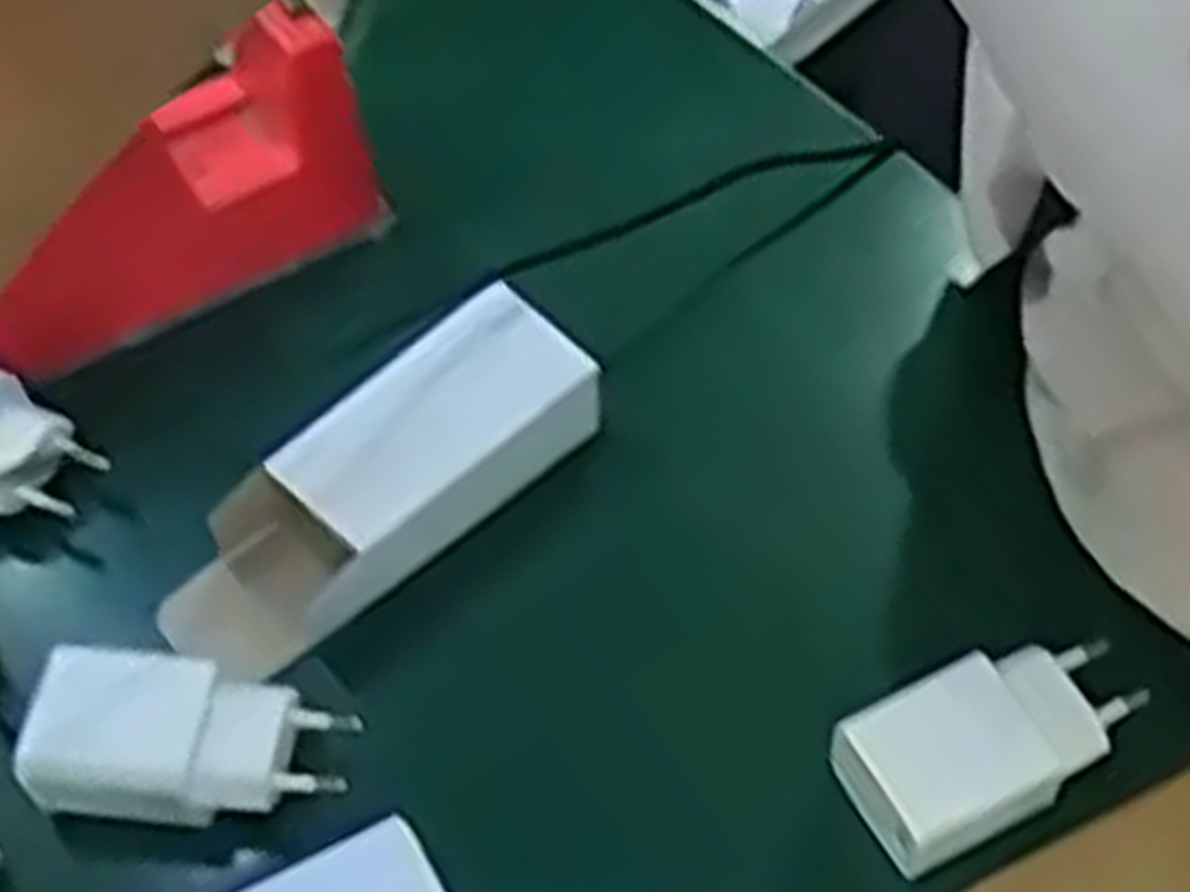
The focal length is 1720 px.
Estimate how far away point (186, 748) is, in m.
0.432
